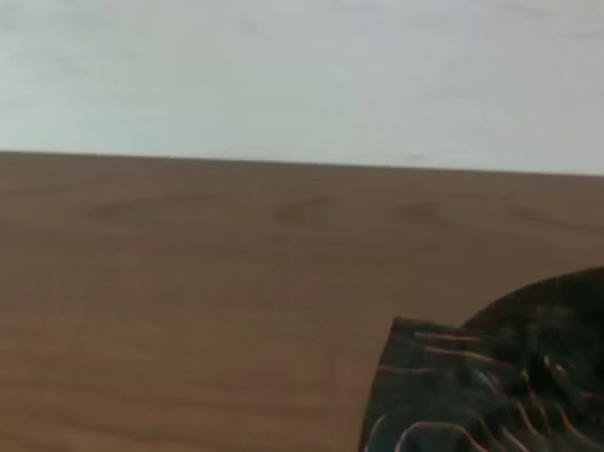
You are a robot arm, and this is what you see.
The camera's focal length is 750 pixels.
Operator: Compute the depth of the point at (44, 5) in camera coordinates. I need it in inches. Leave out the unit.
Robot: 21.0
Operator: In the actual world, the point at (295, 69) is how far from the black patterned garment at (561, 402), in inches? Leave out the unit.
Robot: 12.0
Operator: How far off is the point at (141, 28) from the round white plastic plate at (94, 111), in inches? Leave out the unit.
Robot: No round white plastic plate in this image
